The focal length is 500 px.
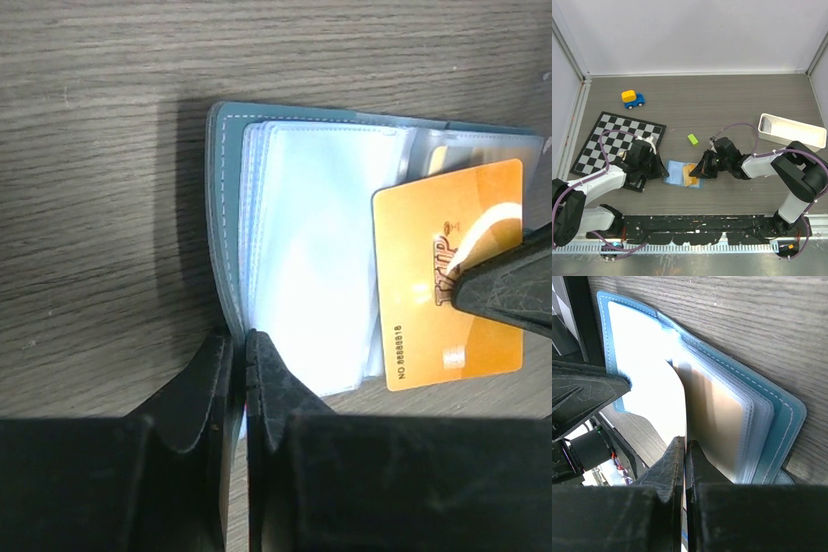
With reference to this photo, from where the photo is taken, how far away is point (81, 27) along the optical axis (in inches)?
4.17

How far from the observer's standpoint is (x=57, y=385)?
13.3 centimetres

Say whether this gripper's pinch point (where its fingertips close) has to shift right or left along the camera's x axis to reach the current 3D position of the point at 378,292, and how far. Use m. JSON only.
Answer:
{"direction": "right", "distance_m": 0.048}

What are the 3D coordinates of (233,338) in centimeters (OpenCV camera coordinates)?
(-1.2, 1.8, 13.9)

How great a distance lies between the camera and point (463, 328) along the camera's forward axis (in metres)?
0.191

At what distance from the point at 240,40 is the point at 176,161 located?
0.035m

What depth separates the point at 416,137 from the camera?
166mm

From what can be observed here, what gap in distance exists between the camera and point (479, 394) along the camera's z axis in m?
0.278

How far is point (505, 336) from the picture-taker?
19.5cm

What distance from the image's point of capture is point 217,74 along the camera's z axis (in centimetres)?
12.8

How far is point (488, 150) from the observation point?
189mm

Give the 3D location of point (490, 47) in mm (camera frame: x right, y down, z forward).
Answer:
(77, -83, 184)

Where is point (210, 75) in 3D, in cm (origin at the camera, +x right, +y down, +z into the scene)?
(-1.7, -5.2, 12.7)

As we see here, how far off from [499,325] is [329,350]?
0.069 m

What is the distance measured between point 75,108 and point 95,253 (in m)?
0.036

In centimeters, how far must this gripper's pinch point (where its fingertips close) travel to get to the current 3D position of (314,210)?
4.5

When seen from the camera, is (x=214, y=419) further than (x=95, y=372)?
No

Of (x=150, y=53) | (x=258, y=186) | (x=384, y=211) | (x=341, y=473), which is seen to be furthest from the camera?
(x=384, y=211)

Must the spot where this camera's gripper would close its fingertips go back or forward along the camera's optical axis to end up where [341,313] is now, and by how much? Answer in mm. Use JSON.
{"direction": "forward", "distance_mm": 23}

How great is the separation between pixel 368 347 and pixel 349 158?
72mm

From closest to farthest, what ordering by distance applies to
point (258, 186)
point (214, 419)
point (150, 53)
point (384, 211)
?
point (214, 419) → point (150, 53) → point (258, 186) → point (384, 211)

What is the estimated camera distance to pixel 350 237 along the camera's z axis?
16.2 centimetres

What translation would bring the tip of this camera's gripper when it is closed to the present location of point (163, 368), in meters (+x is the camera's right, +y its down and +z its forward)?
(-0.022, 0.010, 0.002)

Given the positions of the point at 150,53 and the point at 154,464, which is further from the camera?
the point at 150,53

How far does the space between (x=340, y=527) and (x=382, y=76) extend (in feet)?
0.509

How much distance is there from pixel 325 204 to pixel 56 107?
80 mm

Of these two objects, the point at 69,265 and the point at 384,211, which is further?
the point at 384,211
